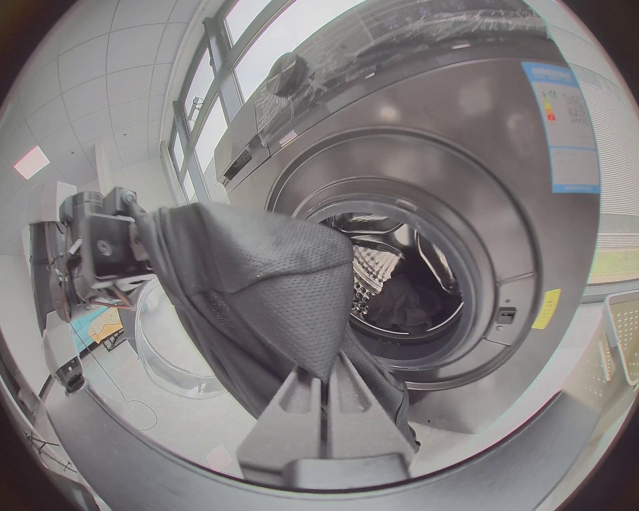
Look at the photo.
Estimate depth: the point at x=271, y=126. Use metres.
approx. 0.200 m
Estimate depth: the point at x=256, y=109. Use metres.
approx. 0.207 m
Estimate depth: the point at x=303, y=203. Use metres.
approx. 0.253 m
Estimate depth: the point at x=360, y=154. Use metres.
approx. 0.167 m
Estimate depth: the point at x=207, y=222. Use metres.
approx. 0.095 m
